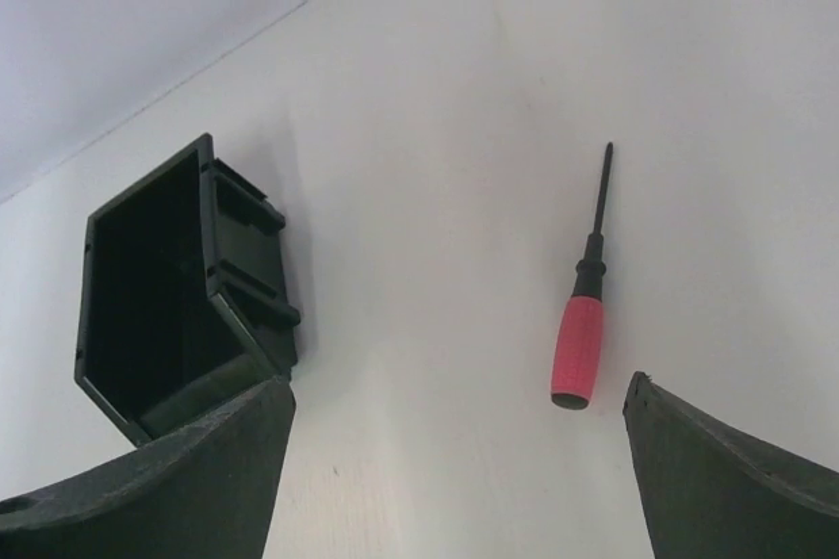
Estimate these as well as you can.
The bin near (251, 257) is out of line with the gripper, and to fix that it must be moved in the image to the right.
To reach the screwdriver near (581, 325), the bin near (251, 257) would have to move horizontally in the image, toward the right.
